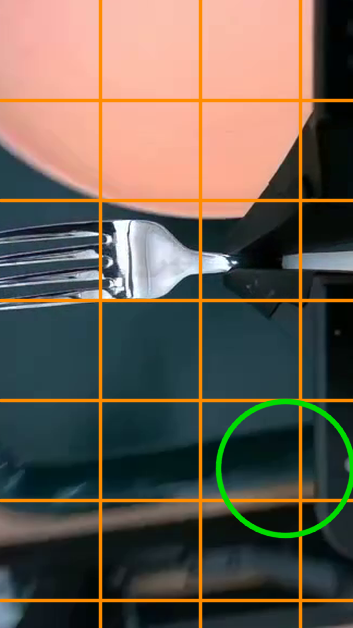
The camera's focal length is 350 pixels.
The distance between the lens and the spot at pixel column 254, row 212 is 0.079 meters.
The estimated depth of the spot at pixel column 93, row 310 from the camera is 0.200 meters.
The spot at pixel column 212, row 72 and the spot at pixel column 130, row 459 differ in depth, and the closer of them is the spot at pixel column 212, row 72.
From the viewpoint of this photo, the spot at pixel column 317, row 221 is 0.063 meters away.
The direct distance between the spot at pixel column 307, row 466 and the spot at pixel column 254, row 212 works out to 0.193 meters.
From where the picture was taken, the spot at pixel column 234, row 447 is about 0.217 meters away.
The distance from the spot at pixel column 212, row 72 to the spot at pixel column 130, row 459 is 0.217 meters.
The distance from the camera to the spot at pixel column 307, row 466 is 0.219 meters.
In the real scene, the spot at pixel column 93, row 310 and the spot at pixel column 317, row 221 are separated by 0.155 meters, point to point.
